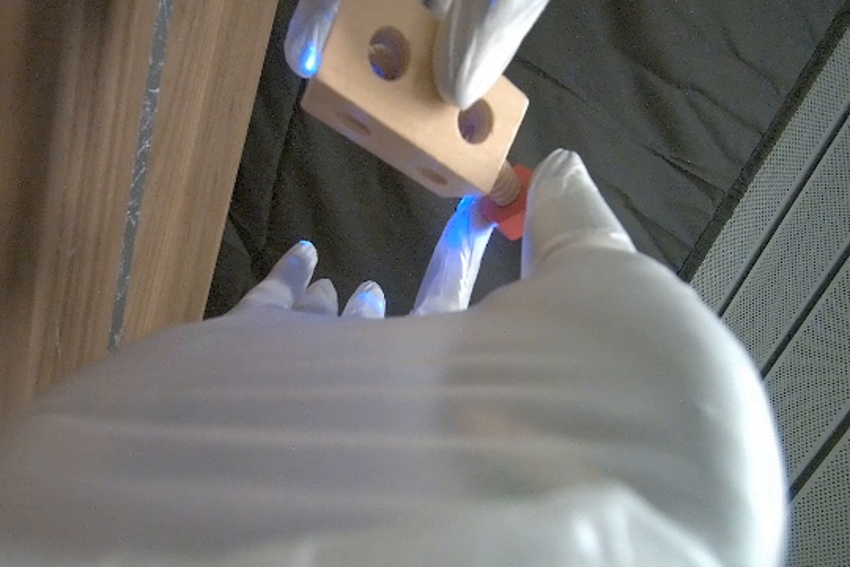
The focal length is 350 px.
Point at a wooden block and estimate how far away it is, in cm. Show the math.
Pixel: (373, 96)
Endpoints: (329, 36), (509, 149)
Size in the image = sqrt((509 - 329)**2 + (149 - 36)**2) = 213 px
Actual size ~ 5.8 cm
Distance = focal length * actual size / size in the image = 350 * 5.8 / 213 = 9.5 cm
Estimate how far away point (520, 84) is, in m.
0.530
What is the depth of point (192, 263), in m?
0.440
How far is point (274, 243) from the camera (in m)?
0.543
